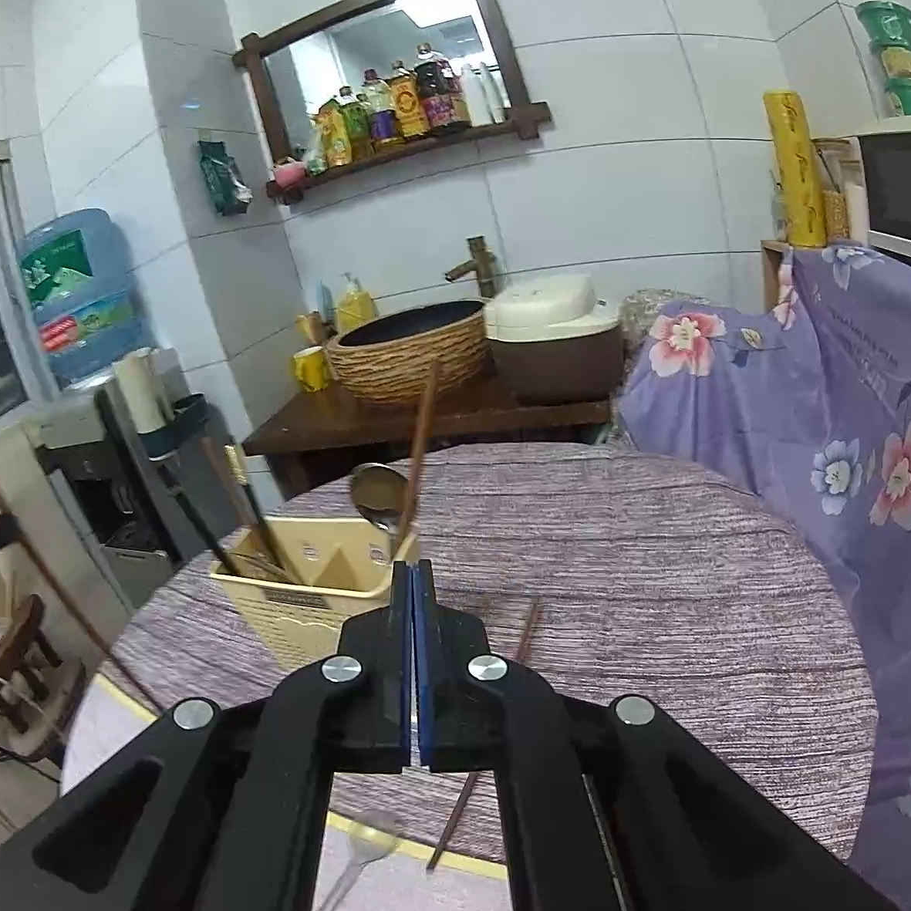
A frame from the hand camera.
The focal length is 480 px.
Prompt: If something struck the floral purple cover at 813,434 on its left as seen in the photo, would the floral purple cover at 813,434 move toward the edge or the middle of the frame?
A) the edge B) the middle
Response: A)

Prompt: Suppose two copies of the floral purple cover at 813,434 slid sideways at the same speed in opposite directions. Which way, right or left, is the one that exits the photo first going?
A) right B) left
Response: A)

